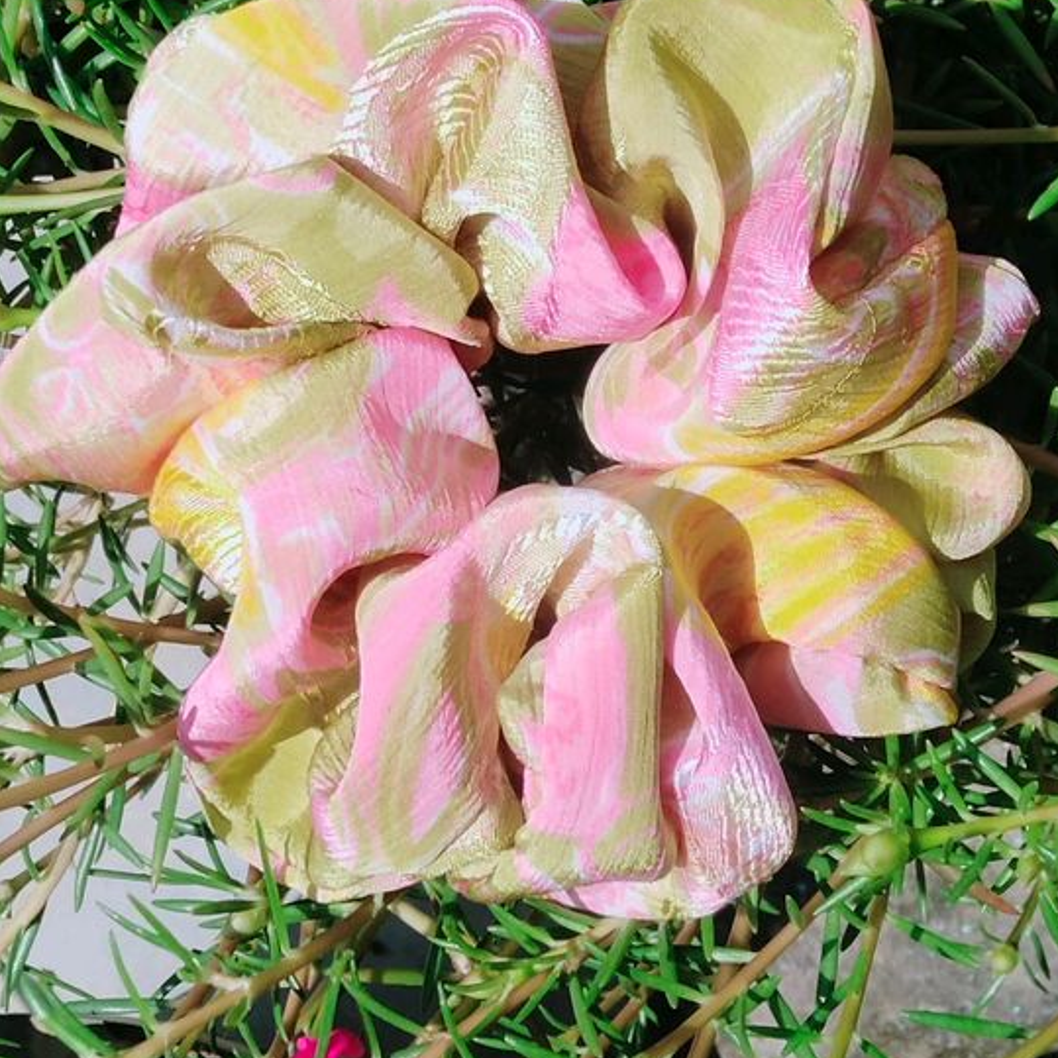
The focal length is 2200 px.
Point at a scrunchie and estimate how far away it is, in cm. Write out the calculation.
Pixel: (389, 450)
Opposite edges: (216, 18), (790, 843)
Apparent span = sqrt((790 - 216)**2 + (843 - 18)**2) = 1005 px
Physical span ~ 13.5 cm
Depth = focal length * physical span / apparent span = 2200 * 13.5 / 1005 = 29.6 cm
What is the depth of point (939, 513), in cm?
30.9
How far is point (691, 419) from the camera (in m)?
0.30
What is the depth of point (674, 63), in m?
0.29
